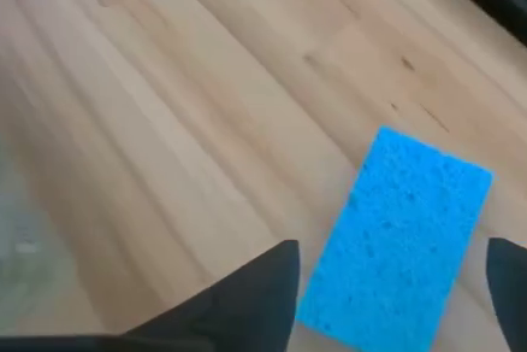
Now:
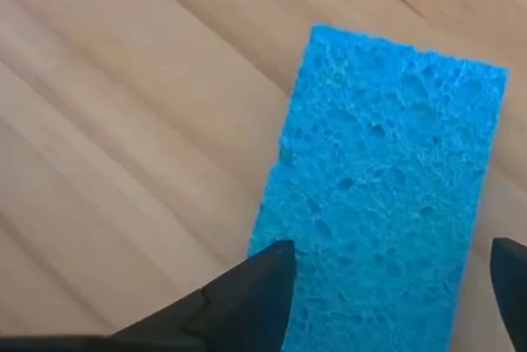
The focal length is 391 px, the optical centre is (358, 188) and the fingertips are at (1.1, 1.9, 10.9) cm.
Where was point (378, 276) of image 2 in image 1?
[399, 284]
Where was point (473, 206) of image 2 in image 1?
[461, 250]
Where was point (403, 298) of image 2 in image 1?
[412, 301]
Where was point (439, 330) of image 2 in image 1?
[432, 324]
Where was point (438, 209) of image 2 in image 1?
[441, 250]
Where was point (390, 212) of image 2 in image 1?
[411, 248]
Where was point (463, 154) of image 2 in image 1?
[460, 220]
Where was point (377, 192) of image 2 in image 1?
[405, 233]
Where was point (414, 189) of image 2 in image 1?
[427, 236]
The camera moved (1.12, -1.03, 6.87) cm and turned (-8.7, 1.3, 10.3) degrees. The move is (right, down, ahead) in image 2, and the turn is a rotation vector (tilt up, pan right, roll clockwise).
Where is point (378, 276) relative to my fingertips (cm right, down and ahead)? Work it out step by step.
Match in image 1: (399, 284)
Lens distortion: small
Without the rotation = (399, 284) rotated by (8.7, -1.3, -10.3) degrees = (400, 215)
Parallax in y = 215 - 276 = -61 px
Pixels from centre = 215 - 188 = 27 px
Depth = (focal length * move down - pixels from centre * move ahead) / parallax = (391 * (-1.03) - 27 * 6.87) / (-61) = (-402.73 - 185.49) / (-61) = -588.22 / (-61) = 9.6 cm
Right of the camera = (x - centre x) * depth / focal length = (378 - 358) * 9.6 / 391 = 0.5 cm
Down from the camera = (y - centre y) * depth / focal length = (276 - 188) * 9.6 / 391 = 2.2 cm
From the fingertips = (right, down, depth) - fingertips = (0.5, 2.2, 9.6) - (1.1, 1.9, 10.9) = (-0.6, 0.3, -1.3) cm
Is that point where the fingertips would close? yes
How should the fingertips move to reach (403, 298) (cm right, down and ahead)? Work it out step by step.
Match in image 1: (412, 301)
Lens distortion: small
Without the rotation = (412, 301) rotated by (8.7, -1.3, -10.3) degrees = (415, 229)
Parallax in y = 229 - 298 = -69 px
Pixels from centre = 229 - 188 = 41 px
Depth = (focal length * move down - pixels from centre * move ahead) / parallax = (391 * (-1.03) - 41 * 6.87) / (-69) = (-402.73 - 281.67) / (-69) = -684.4 / (-69) = 9.9 cm
Right of the camera = (x - centre x) * depth / focal length = (403 - 358) * 9.9 / 391 = 1.1 cm
Down from the camera = (y - centre y) * depth / focal length = (298 - 188) * 9.9 / 391 = 2.8 cm
From the fingertips = (right, down, depth) - fingertips = (1.1, 2.8, 9.9) - (1.1, 1.9, 10.9) = (0.0, 0.9, -1.0) cm
Is that point where the fingertips would close? yes
